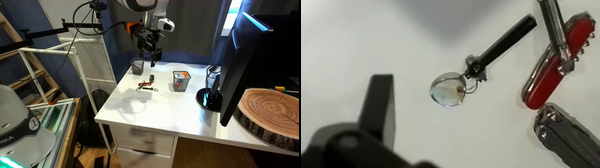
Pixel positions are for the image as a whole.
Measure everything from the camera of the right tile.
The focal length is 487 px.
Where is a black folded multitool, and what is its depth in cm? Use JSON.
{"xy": [576, 145], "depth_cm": 43.0}
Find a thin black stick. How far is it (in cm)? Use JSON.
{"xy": [507, 44], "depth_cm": 41.1}
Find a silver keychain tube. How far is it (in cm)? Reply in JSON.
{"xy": [553, 22], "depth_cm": 40.3}
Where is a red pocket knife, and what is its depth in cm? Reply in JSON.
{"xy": [545, 85], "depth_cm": 41.9}
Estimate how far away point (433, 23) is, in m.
0.400
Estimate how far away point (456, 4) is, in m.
0.399
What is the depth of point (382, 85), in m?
0.148
